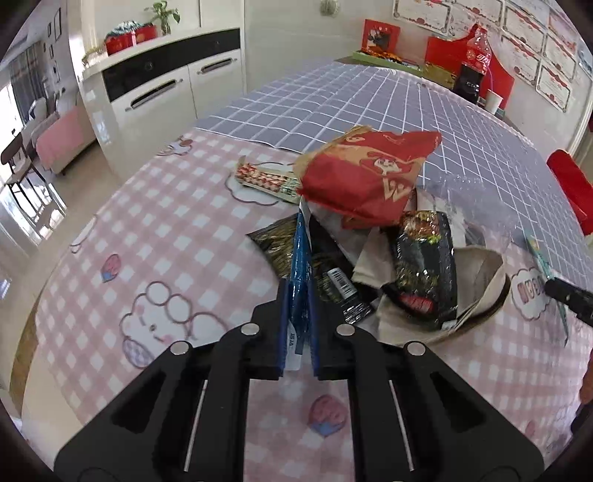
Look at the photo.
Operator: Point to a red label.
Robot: (417, 302)
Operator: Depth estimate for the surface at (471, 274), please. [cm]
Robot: 10 cm
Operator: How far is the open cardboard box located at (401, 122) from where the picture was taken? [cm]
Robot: I can't find the open cardboard box in this picture.
